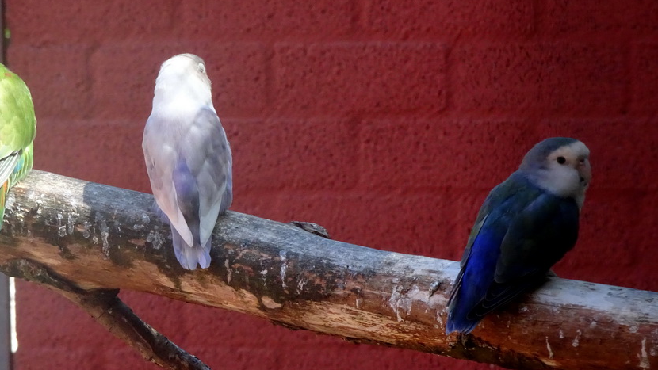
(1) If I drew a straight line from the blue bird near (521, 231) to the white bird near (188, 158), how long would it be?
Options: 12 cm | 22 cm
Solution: 22 cm
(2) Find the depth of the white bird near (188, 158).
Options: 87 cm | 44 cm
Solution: 87 cm
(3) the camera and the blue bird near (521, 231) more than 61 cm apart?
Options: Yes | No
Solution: Yes
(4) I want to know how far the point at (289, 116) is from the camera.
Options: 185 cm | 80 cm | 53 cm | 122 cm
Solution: 122 cm
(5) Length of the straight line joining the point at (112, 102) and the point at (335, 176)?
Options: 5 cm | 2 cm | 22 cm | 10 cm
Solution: 22 cm
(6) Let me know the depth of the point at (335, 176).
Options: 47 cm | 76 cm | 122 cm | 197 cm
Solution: 122 cm
